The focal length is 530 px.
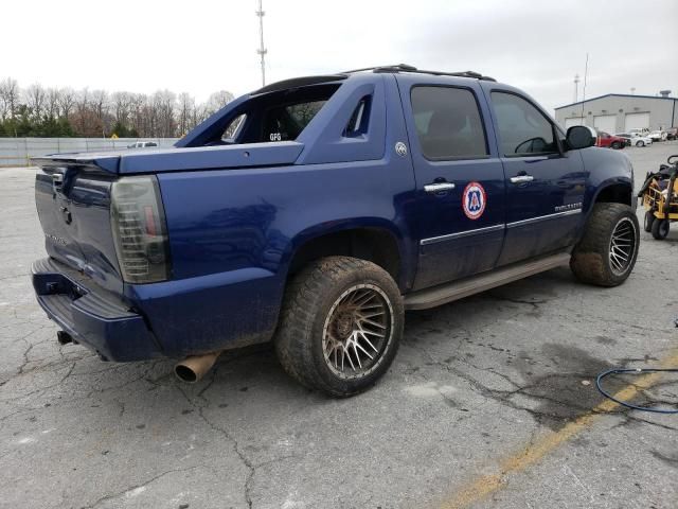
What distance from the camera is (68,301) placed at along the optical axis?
303cm

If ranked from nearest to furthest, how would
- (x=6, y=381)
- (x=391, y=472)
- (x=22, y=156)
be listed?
1. (x=391, y=472)
2. (x=6, y=381)
3. (x=22, y=156)

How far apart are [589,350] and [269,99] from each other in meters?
3.06

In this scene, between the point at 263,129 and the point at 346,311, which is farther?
the point at 263,129

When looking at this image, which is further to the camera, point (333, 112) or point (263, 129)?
point (263, 129)

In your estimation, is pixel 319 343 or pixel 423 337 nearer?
pixel 319 343

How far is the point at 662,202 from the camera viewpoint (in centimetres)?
736

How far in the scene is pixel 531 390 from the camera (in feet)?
10.4

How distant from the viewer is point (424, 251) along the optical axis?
11.4 ft

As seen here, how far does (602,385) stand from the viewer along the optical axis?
3219mm

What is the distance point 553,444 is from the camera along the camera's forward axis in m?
2.61

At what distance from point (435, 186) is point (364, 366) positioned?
1243 mm

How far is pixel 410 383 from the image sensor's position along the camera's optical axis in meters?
3.32

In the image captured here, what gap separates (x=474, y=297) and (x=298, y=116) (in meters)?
2.40

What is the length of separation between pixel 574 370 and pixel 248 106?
313 centimetres

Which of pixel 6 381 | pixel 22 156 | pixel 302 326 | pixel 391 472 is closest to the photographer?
pixel 391 472

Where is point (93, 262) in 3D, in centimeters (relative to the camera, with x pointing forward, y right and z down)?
(277, -129, 4)

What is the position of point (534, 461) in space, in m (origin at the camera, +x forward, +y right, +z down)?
(2.48, 0.92, 0.97)

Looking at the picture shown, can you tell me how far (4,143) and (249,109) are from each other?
53624mm

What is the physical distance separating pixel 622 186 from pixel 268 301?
419 cm

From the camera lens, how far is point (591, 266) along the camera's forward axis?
506cm

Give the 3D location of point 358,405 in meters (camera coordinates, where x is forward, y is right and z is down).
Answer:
(3.06, 0.11, 0.88)

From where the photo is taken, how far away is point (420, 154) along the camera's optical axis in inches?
134
